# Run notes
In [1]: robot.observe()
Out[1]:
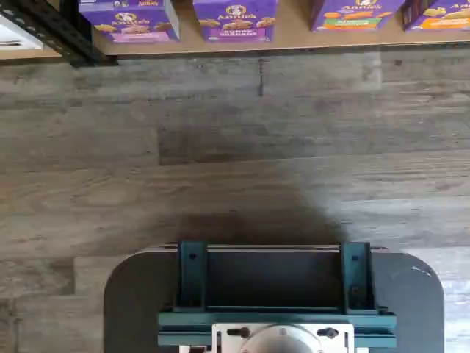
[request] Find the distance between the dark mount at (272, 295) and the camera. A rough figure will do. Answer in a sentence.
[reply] Its depth is about 660 mm.
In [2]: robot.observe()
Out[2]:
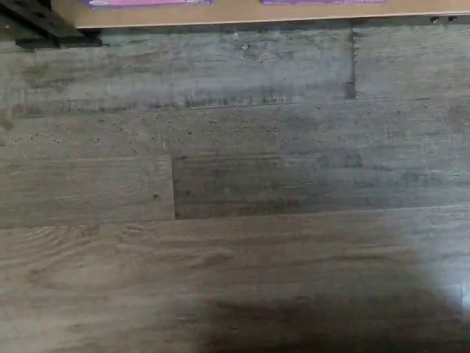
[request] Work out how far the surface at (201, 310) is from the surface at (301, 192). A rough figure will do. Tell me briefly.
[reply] Estimated: 202 mm.
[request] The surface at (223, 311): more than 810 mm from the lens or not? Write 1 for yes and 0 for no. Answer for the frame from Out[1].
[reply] 0
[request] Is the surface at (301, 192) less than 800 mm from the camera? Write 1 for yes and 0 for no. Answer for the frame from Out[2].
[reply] 1
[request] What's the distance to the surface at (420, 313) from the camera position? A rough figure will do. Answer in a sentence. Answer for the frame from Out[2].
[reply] I'd say 598 mm.
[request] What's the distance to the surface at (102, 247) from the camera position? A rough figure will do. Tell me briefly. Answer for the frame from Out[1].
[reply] Looks like 995 mm.
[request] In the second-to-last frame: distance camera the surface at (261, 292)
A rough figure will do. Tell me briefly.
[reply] Looks like 661 mm.
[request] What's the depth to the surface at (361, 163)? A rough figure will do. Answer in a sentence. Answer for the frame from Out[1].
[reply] The surface at (361, 163) sits about 983 mm away.
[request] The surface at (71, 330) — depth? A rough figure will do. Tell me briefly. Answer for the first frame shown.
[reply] Roughly 996 mm.
